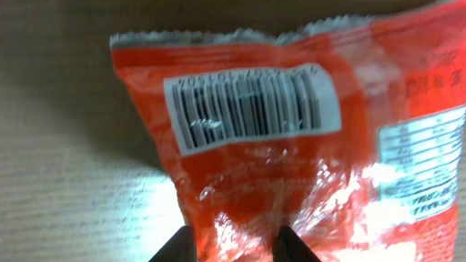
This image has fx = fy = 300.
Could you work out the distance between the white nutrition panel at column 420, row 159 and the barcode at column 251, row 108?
Approximately 2.1 inches.
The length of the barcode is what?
Approximately 1.8 inches.
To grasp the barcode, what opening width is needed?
Approximately 0.8 inches.
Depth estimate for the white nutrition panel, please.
Approximately 3.4 inches.
